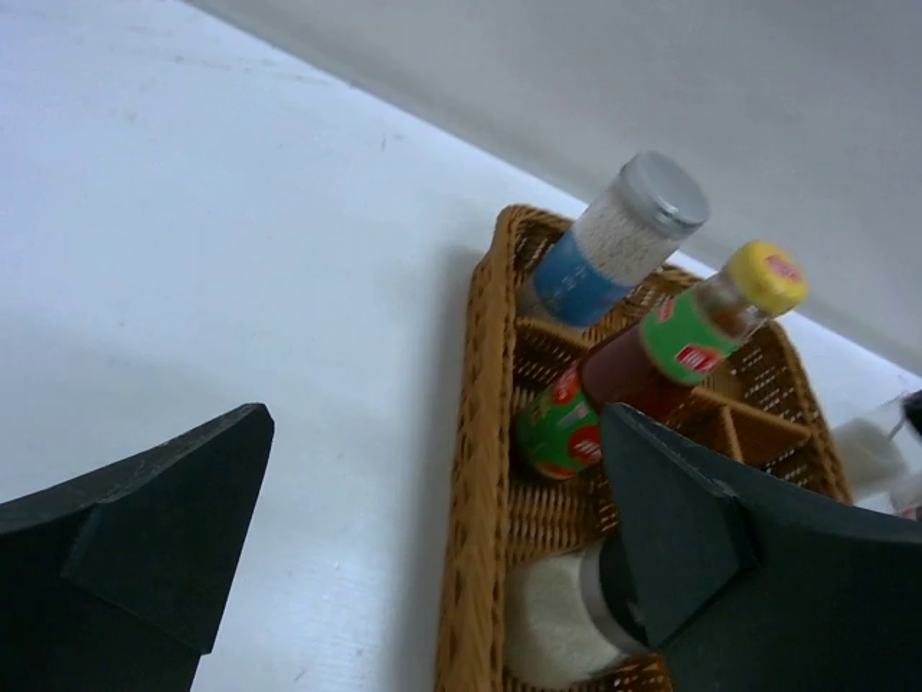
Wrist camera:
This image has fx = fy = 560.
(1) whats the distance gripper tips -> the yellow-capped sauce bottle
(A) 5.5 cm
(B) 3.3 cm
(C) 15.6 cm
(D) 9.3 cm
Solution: C
